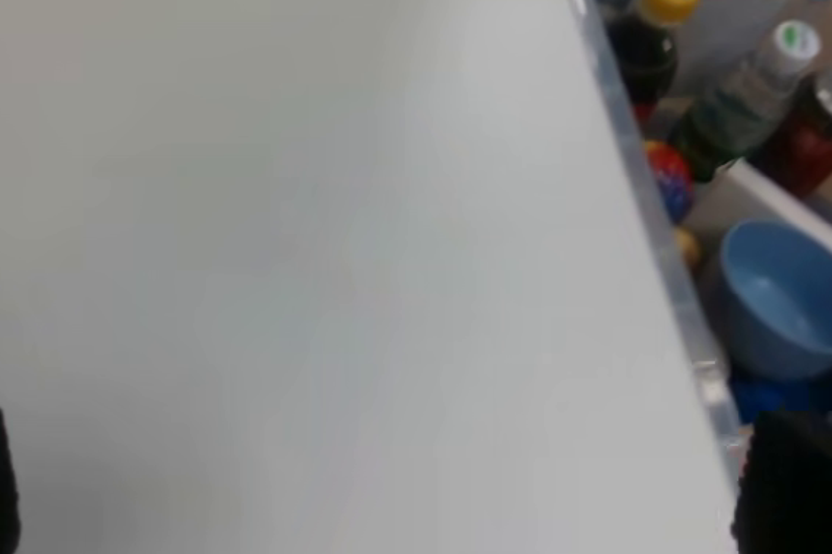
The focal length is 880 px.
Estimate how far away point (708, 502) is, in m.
0.395
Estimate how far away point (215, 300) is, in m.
0.416
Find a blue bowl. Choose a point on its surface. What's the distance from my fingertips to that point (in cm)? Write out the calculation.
Where the fingertips would meet: pixel (395, 478), depth ≈ 12.0 cm
Blue bowl: pixel (775, 268), depth ≈ 63.8 cm
Forward = object depth − fingertip depth = 63.8 − 12.0 = 51.8 cm
Right of the fingertips ≈ 29.3 cm
Down from the fingertips ≈ -1.9 cm
Straight-line distance = √(forward² + right² + down²) = √(51.8² + 29.3² + (-1.9)²) = 59.5 cm
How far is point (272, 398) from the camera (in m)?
0.398
